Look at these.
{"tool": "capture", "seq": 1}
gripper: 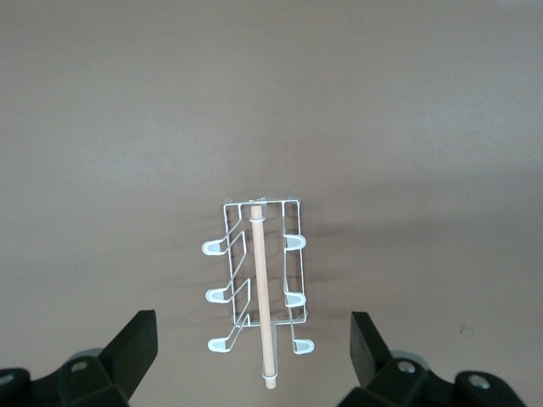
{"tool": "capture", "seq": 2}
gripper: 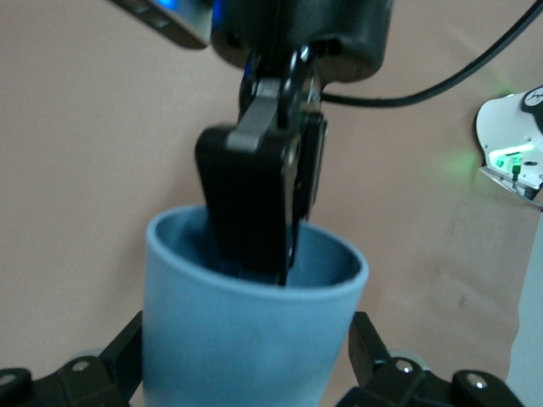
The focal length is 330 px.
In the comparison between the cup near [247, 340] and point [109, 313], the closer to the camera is the cup near [247, 340].
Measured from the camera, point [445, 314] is 600 mm away.
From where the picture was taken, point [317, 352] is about 113 mm away.
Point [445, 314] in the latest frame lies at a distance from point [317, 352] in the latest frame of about 592 mm.
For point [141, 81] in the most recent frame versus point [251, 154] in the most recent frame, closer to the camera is point [251, 154] in the most recent frame.
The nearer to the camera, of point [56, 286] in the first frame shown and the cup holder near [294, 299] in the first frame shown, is the cup holder near [294, 299] in the first frame shown.
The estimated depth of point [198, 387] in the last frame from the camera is 109 mm.
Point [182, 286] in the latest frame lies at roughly 101 mm from the camera.
